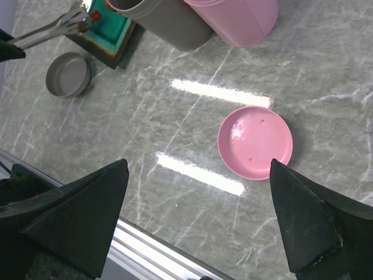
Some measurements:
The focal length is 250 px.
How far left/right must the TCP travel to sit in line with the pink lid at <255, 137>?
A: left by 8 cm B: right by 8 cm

B

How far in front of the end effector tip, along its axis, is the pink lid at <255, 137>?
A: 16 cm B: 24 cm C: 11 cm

A

